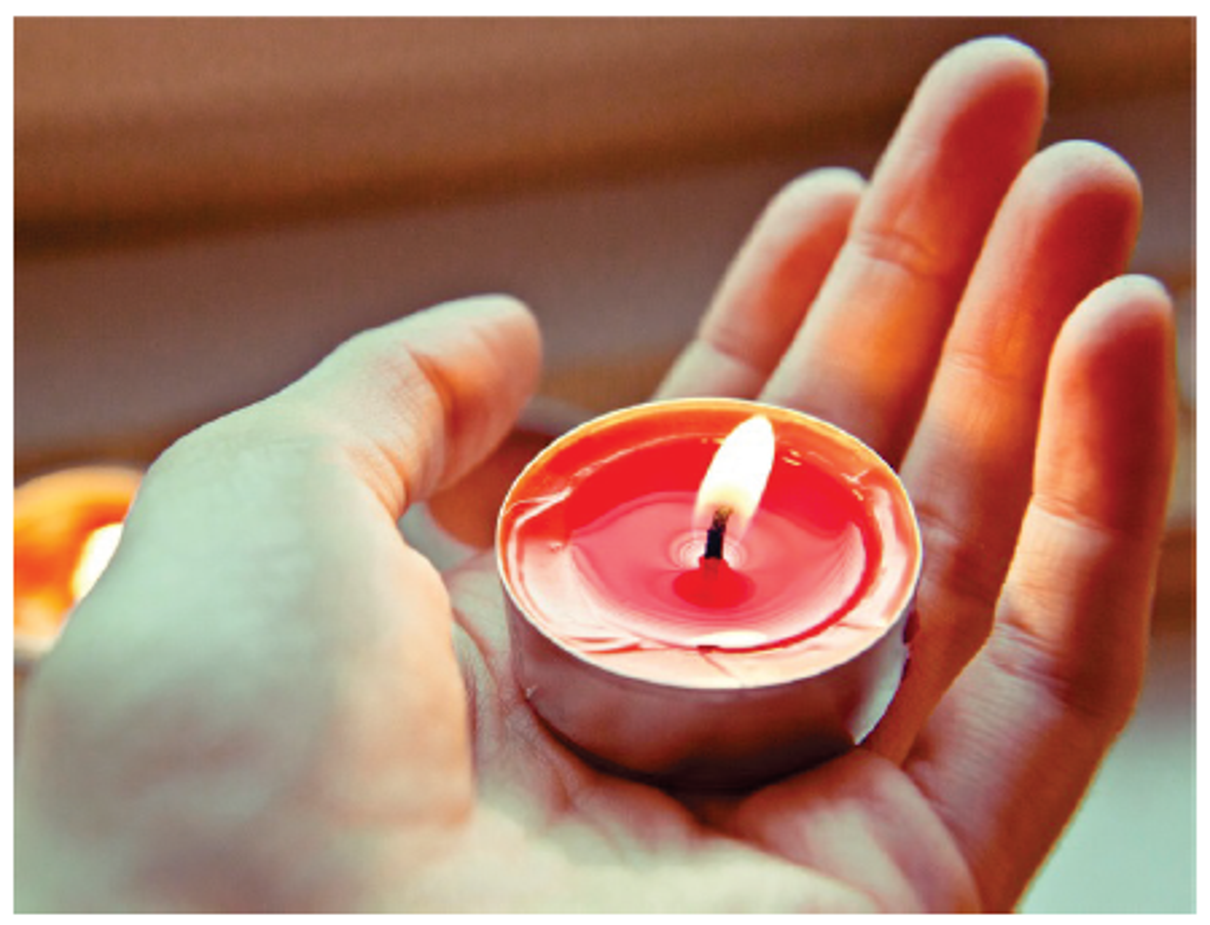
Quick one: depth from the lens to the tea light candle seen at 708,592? 17.4 cm.
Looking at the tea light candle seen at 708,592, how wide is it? 3.7 cm.
